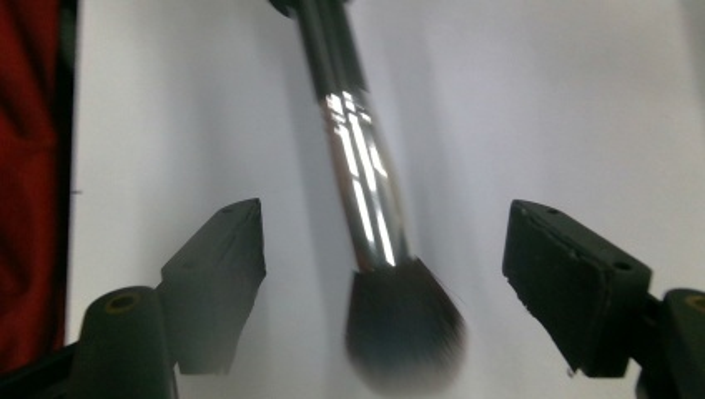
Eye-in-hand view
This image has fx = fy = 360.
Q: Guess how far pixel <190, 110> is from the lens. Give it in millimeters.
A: 167
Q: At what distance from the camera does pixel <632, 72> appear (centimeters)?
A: 16.4
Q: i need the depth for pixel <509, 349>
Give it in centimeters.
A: 15.4
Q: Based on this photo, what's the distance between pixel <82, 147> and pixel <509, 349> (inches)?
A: 8.4
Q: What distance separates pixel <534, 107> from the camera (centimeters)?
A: 16.4
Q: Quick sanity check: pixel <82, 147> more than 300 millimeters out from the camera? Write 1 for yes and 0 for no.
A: 0
